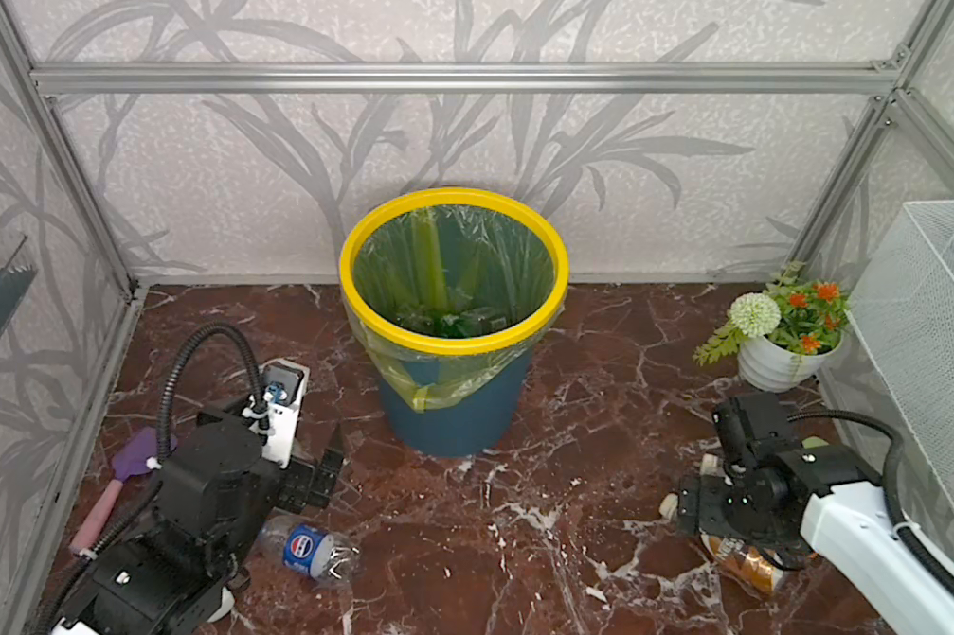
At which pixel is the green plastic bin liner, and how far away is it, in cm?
(451, 271), 100.9 cm
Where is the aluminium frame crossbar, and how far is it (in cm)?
(99, 74), 97.3 cm
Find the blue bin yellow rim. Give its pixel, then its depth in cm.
(448, 291), 103.6 cm
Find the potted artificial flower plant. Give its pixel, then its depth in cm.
(778, 334), 99.9 cm
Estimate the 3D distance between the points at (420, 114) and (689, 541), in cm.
71.4
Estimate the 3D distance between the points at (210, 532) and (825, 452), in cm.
51.4
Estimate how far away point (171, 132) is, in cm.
105.4
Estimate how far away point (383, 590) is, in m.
0.889
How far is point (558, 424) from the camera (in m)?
1.055
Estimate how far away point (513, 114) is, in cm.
104.9
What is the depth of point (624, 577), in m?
0.900
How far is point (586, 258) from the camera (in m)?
1.261
